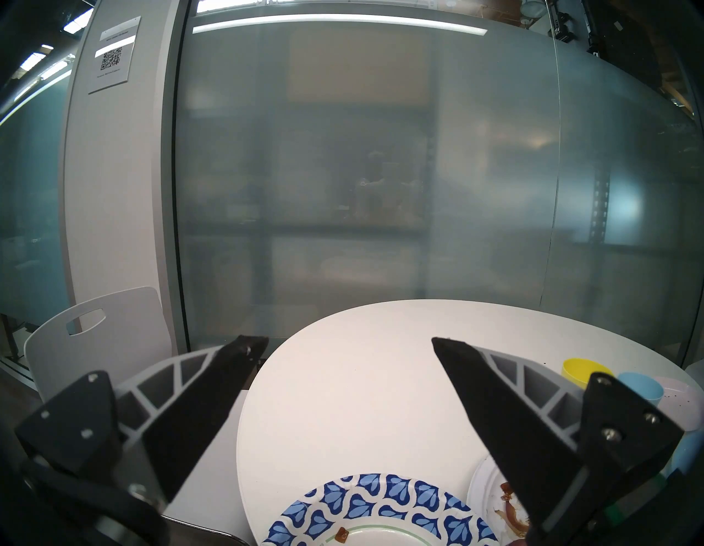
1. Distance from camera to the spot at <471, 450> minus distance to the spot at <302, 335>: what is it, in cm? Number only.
-28.5
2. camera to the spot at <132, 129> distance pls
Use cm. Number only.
74.4
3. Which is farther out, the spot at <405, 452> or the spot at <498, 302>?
spot at <498, 302>
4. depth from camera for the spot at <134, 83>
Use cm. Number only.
70.8
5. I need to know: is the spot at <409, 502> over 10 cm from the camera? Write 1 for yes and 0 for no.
1
